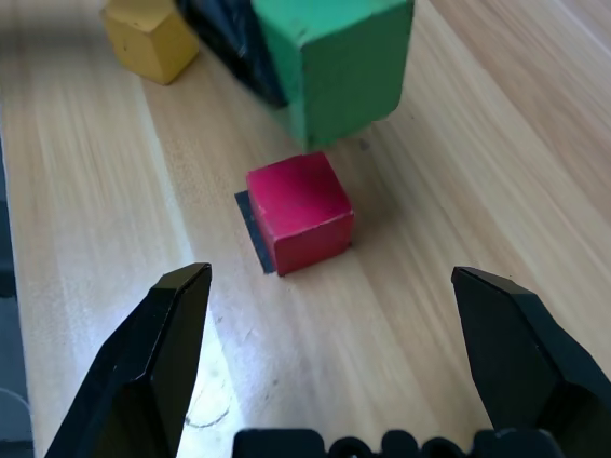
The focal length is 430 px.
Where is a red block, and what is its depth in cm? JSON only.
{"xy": [300, 204], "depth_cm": 19.5}
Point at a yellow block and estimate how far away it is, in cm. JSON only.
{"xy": [154, 43], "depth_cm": 25.4}
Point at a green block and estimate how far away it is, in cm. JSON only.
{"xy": [339, 51], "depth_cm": 12.5}
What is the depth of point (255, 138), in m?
0.262
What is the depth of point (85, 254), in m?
0.225
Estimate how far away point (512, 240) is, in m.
0.228
